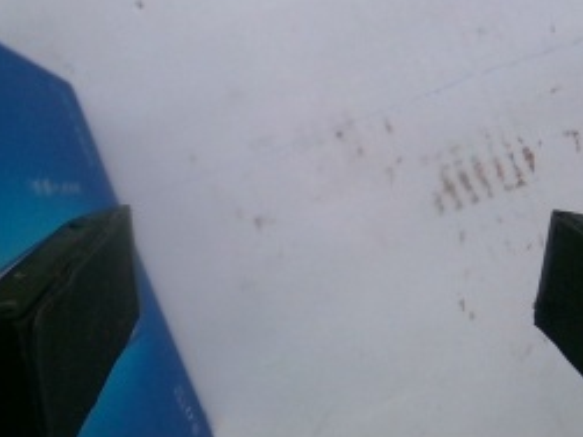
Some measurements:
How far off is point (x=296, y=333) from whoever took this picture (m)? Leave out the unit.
0.332

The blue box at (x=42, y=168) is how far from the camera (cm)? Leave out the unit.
22.3

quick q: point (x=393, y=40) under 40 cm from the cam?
yes

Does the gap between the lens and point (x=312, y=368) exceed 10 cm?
yes

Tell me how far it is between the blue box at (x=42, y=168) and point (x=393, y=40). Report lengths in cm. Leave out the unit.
22.2

